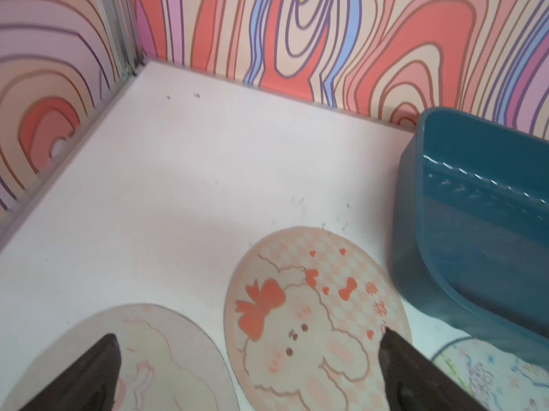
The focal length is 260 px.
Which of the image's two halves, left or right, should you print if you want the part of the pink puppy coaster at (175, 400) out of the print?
Right
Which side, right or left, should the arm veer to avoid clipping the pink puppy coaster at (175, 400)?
Right
